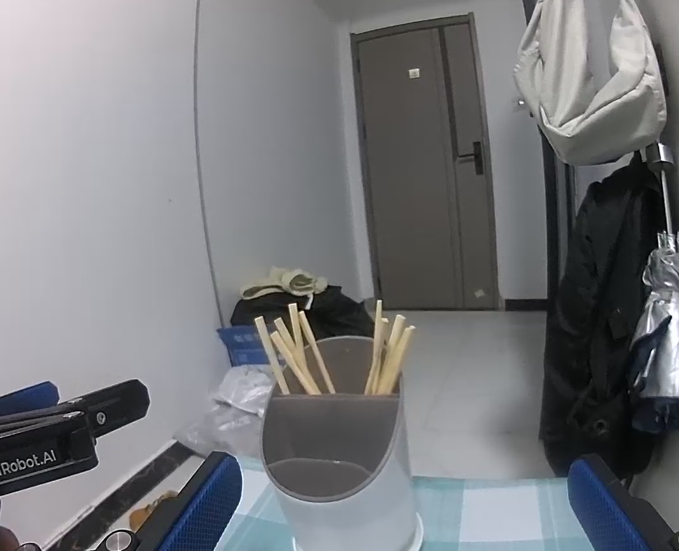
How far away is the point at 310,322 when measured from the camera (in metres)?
1.392

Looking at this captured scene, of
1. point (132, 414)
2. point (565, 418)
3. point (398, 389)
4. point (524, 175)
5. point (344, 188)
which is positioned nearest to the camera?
point (132, 414)

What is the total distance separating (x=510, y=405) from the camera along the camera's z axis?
1.235 metres

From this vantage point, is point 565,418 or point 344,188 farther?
point 344,188

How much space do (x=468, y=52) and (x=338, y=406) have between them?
2.591 meters

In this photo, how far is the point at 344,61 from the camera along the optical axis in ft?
8.233

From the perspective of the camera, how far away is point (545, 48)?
16.09 inches

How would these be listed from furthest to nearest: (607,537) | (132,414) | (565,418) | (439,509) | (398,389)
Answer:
(565,418) > (439,509) > (398,389) > (132,414) > (607,537)

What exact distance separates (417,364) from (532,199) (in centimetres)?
130.1

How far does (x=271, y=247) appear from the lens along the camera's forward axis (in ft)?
5.957

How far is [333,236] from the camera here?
2399 millimetres

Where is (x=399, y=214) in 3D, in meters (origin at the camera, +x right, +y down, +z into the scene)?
(0.390, -0.418, 2.613)

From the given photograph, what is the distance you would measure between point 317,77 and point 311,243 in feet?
3.492

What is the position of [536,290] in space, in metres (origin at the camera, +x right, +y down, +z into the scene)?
(1.253, 0.068, 2.294)

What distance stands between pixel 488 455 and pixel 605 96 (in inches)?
39.07

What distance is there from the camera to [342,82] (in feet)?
8.325

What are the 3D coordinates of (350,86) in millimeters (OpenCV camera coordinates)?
(24, -1326, 2530)

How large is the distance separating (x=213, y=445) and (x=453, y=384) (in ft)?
3.129

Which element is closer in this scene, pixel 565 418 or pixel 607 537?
pixel 607 537

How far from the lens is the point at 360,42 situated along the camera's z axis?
2473mm

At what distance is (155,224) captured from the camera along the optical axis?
1.199m

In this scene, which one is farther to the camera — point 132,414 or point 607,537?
point 132,414

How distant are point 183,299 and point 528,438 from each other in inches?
48.29
